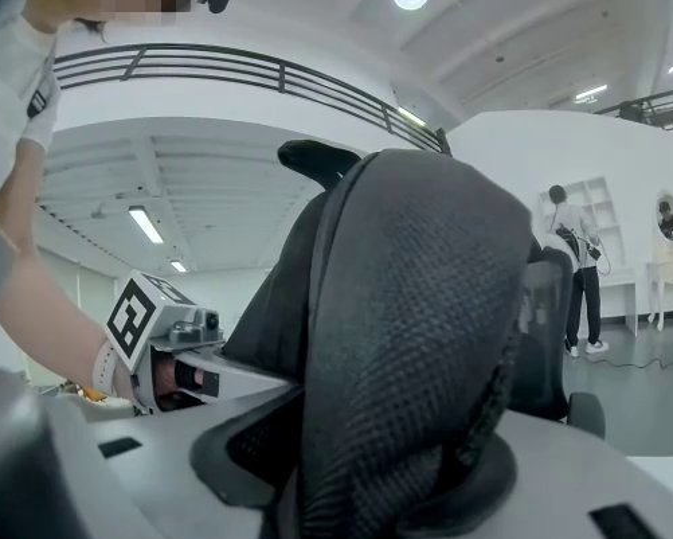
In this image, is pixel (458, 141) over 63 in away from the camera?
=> Yes
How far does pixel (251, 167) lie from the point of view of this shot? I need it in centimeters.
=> Somewhere near 219.4 cm.
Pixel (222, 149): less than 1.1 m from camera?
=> No
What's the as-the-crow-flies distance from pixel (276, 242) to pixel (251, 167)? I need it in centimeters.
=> Looks like 287.4 cm.
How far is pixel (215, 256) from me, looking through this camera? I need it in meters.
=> The camera is 4.825 m from pixel (215, 256).
